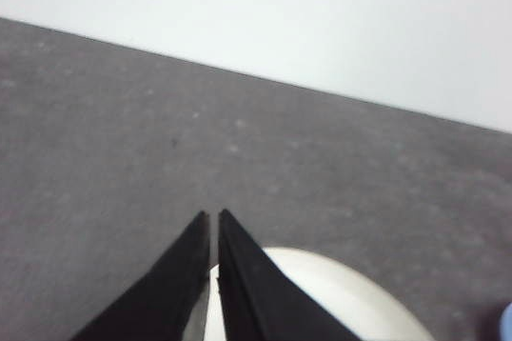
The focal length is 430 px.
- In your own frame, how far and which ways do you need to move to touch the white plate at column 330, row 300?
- 3.8 inches to the right, 7.8 inches down, 7.2 inches forward
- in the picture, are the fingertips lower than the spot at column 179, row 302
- no
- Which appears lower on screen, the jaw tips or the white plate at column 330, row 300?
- the white plate at column 330, row 300
